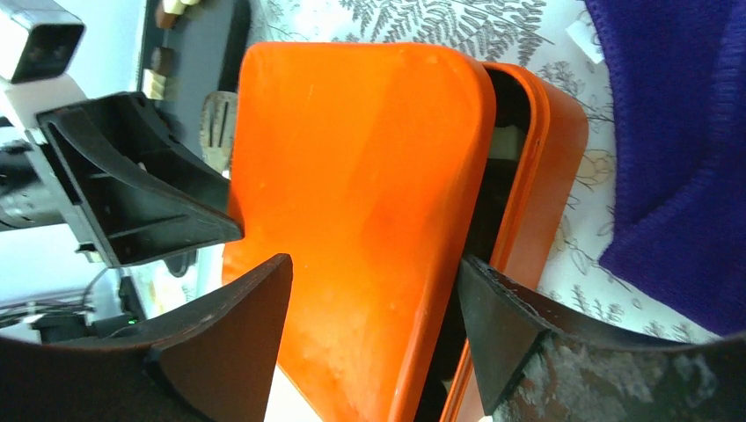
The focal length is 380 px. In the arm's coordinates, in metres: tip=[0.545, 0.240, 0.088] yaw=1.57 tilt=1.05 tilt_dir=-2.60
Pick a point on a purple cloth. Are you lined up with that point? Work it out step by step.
Purple cloth: pixel (672, 41)
Where the gripper would land, going straight down: (395, 258)
Error right in the image ≈ 0.088 m
Error up in the image ≈ 0.078 m
Image right, in the arm's axes = (cos(yaw), sin(yaw)) = (cos(1.57), sin(1.57)) = (0.001, 1.000)
Image up, in the arm's axes = (-sin(yaw), cos(yaw)) = (-1.000, 0.001)
Move = error right · image right + error up · image up = 0.088 · (0.001, 1.000) + 0.078 · (-1.000, 0.001) = (-0.078, 0.088) m
New position = tip + move = (0.545, 0.240) + (-0.078, 0.088) = (0.467, 0.328) m
Distance to move = √((-0.078)² + 0.088²) = 0.118 m
Lined up (within 0.02 m)? 0.118 ≥ 0.02, so no
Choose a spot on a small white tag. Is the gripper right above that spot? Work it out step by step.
Small white tag: pixel (581, 31)
Where the gripper would land, going straight down: (395, 258)
Error right in the image ≈ 0.054 m
Error up in the image ≈ 0.098 m
Image right, in the arm's axes = (cos(yaw), sin(yaw)) = (cos(1.57), sin(1.57)) = (0.001, 1.000)
Image up, in the arm's axes = (-sin(yaw), cos(yaw)) = (-1.000, 0.001)
Move = error right · image right + error up · image up = 0.054 · (0.001, 1.000) + 0.098 · (-1.000, 0.001) = (-0.098, 0.054) m
New position = tip + move = (0.545, 0.240) + (-0.098, 0.054) = (0.447, 0.294) m
Distance to move = √((-0.098)² + 0.054²) = 0.112 m
Lined up (within 0.02 m)? 0.112 ≥ 0.02, so no
